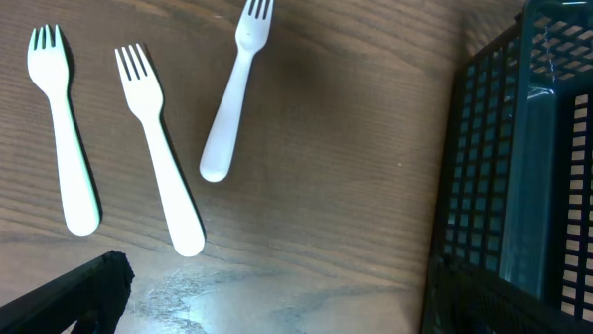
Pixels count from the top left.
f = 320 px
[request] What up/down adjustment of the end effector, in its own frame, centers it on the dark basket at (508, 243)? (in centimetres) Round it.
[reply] Down by 5 centimetres
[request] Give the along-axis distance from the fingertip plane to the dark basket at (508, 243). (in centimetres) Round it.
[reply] Approx. 7 centimetres
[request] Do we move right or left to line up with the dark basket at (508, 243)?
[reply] Right
